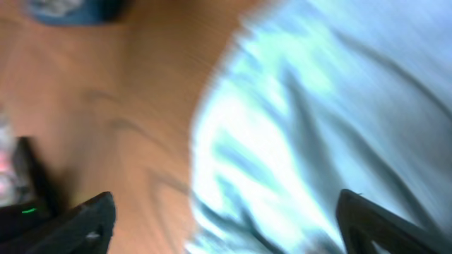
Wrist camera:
the garment at <323, 117> offset from gripper (L/R): Right by 7.2 cm.
forward gap from the gripper tips along the tool axis to the garment at <323, 117>: 8.2 cm.
wrist cam up-down from the tool axis to the garment at <323, 117>: Up by 0.8 cm.
